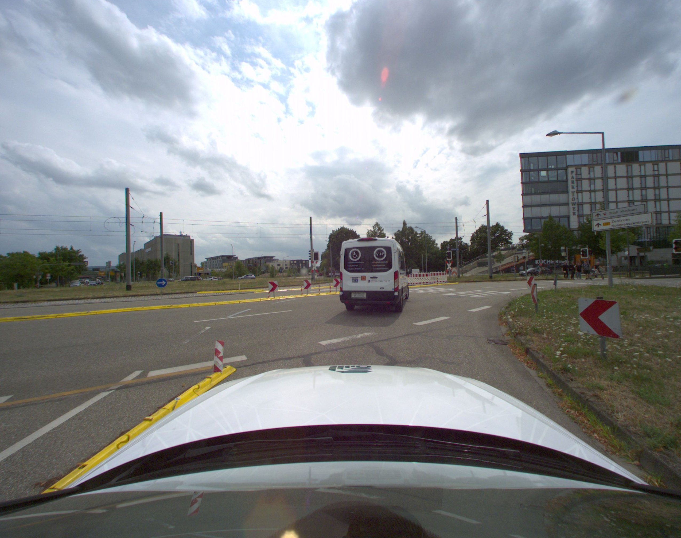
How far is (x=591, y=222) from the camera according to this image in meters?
17.5

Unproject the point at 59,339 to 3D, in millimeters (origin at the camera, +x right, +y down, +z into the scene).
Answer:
(-6446, 1596, 6136)

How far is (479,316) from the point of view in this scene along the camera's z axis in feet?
25.1

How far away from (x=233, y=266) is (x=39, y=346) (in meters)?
74.0

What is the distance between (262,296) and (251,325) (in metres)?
8.02

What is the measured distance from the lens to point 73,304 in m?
13.0

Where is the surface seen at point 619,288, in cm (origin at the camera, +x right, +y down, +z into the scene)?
(1607, 110, 1455)

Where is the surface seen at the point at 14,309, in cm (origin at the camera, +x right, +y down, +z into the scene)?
(-1414, 174, 1161)

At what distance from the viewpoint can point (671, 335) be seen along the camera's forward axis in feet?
15.3

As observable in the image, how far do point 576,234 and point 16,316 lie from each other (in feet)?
221

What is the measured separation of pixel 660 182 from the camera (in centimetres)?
5943

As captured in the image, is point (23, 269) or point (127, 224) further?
point (23, 269)

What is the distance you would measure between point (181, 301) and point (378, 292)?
34.3 ft

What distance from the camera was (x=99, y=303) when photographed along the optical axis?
43.7 ft

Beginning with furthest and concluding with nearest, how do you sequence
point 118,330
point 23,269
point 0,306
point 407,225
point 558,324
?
1. point 23,269
2. point 407,225
3. point 0,306
4. point 118,330
5. point 558,324

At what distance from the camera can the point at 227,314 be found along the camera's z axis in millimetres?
8954

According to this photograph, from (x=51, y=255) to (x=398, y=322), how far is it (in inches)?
4083

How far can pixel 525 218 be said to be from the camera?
61518mm

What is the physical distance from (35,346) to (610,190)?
91.4 m

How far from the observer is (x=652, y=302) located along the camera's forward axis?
896cm

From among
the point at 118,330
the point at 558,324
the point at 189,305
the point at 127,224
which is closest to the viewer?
the point at 558,324

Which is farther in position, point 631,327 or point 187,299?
point 187,299

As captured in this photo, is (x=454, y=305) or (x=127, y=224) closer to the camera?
(x=454, y=305)
